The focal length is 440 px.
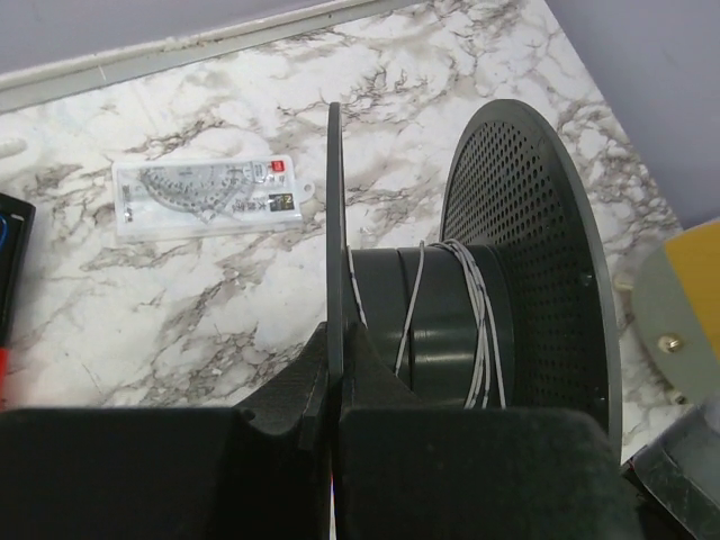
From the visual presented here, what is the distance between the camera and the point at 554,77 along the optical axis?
0.626 m

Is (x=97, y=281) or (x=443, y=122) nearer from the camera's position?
(x=97, y=281)

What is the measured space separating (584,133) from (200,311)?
1.837ft

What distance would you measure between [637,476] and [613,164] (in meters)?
0.597

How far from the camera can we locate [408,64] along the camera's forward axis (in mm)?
556

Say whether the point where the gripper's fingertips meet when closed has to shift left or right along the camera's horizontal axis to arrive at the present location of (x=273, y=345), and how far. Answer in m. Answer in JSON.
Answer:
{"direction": "left", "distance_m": 0.081}

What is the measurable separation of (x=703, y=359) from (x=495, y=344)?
46.3cm

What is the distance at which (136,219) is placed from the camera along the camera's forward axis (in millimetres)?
417

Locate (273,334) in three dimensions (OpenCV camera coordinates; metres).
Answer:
(-0.088, 0.058, 0.433)

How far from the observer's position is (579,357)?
11.9 cm

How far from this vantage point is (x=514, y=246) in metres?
0.164

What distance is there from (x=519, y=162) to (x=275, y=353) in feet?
1.063

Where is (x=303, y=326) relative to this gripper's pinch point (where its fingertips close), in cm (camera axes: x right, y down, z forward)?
(-5.4, 3.3, 29.4)

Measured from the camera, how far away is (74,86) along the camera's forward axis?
0.432 meters

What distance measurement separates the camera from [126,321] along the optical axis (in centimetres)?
39.8

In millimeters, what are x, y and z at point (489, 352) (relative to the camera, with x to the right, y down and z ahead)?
(46, 28, 160)

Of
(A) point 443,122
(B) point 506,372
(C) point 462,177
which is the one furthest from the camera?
(A) point 443,122

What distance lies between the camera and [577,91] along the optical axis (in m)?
0.633

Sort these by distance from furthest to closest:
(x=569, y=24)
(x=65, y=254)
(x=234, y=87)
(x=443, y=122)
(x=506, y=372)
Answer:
1. (x=569, y=24)
2. (x=443, y=122)
3. (x=234, y=87)
4. (x=65, y=254)
5. (x=506, y=372)

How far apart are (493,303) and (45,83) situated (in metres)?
0.485

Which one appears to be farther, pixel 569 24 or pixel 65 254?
pixel 569 24

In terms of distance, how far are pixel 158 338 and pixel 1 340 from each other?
0.370ft

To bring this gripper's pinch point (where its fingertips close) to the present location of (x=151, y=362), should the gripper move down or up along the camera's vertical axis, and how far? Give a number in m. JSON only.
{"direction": "down", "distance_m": 0.060}

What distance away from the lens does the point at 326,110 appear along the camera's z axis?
0.506 m

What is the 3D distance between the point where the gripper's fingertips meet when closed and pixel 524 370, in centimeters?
6.4

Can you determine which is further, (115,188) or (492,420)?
(115,188)

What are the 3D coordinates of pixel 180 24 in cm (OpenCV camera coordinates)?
(-19.7, -27.1, 47.0)
